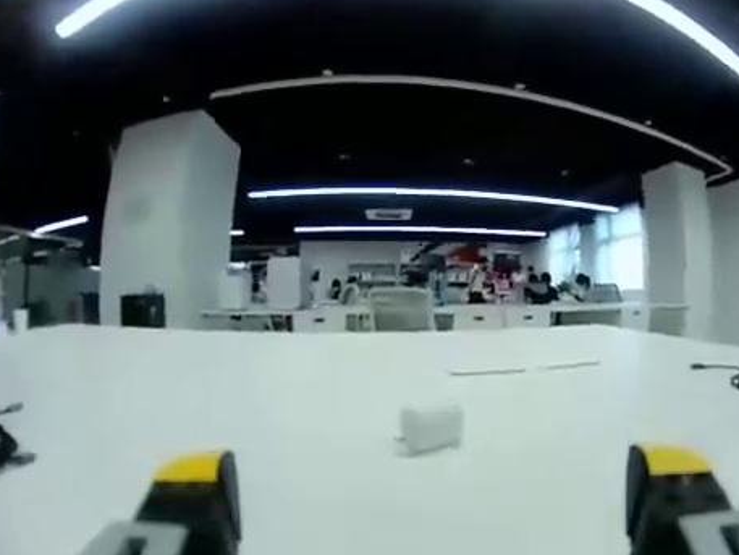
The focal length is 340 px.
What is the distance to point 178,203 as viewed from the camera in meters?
2.626

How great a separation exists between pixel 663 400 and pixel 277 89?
11.421 ft

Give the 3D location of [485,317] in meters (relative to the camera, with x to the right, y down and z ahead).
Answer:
(0.917, 0.318, 2.572)

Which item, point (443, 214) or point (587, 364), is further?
point (443, 214)

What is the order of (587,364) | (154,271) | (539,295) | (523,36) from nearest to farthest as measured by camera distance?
(587,364)
(523,36)
(154,271)
(539,295)

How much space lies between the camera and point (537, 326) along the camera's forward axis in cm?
249.1

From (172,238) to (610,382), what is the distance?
10.076ft

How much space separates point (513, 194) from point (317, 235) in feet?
10.098

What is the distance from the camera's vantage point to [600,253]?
509.8cm

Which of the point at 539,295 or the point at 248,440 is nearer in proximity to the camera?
the point at 248,440

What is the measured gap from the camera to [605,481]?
16.8 centimetres

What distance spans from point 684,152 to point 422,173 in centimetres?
382.4

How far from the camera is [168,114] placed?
2741 mm

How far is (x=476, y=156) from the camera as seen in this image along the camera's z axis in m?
4.104

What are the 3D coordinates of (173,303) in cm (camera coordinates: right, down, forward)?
(-167.7, 18.9, 254.6)

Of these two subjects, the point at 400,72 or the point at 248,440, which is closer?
the point at 248,440

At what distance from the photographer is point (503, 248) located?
534.9 centimetres

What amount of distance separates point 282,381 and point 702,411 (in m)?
0.596

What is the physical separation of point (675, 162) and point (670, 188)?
0.396 m

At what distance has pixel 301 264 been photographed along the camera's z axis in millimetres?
2642

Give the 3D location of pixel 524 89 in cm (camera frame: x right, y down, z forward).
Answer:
(129.8, -170.9, 247.4)

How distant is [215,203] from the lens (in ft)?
10.652

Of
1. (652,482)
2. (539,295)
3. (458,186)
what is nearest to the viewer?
(652,482)
